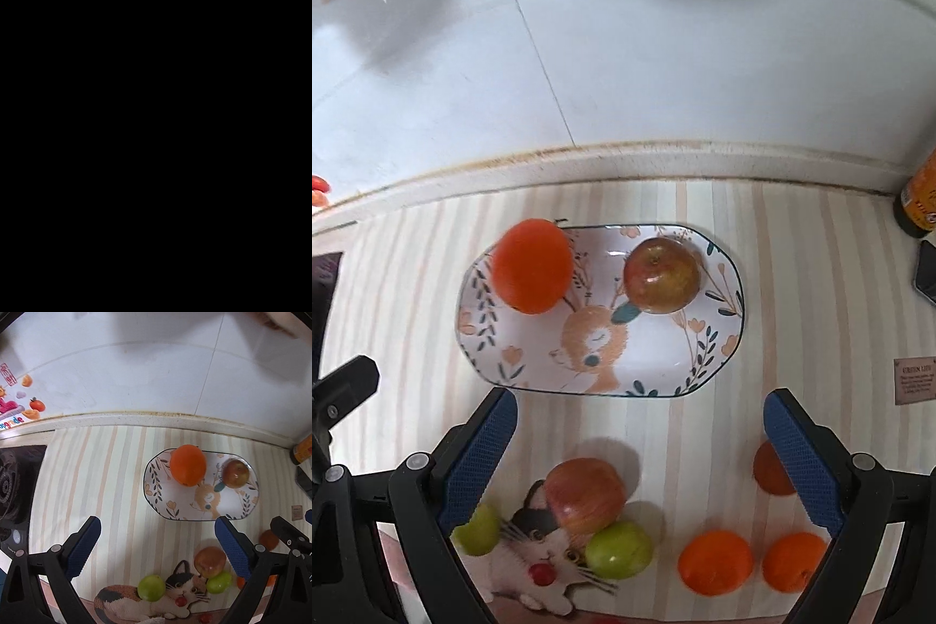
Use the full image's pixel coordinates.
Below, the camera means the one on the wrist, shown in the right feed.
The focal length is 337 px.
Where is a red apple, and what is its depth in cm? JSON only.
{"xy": [662, 275], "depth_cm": 26.0}
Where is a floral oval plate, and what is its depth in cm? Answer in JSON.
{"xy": [673, 365], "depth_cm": 28.9}
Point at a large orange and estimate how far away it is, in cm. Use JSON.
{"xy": [532, 266], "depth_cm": 26.1}
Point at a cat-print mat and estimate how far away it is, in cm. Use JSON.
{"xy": [533, 555], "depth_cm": 25.4}
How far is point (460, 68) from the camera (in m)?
0.21
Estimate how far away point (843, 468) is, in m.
0.07
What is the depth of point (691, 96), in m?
0.26
